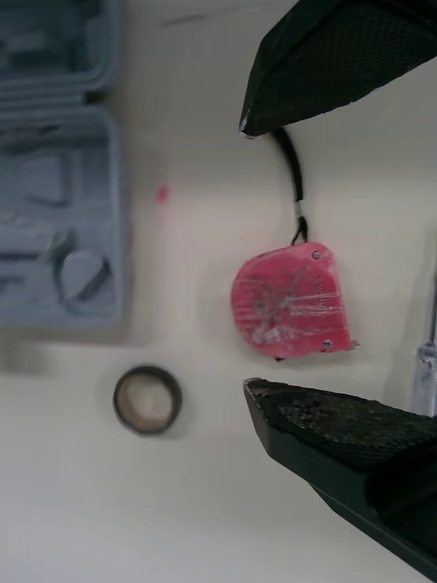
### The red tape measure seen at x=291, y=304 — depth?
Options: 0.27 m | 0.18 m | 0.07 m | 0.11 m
0.18 m

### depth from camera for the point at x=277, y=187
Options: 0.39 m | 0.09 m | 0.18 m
0.18 m

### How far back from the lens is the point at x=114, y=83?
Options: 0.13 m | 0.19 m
0.19 m

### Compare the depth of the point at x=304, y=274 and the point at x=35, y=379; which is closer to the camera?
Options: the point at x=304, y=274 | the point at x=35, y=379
the point at x=304, y=274

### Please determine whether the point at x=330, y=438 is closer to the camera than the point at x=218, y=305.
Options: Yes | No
Yes

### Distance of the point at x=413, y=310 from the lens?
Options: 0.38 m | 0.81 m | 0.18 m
0.18 m

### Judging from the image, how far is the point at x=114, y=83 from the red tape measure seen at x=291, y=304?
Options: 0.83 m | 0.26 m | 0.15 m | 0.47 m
0.15 m

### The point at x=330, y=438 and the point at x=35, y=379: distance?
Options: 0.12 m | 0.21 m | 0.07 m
0.21 m

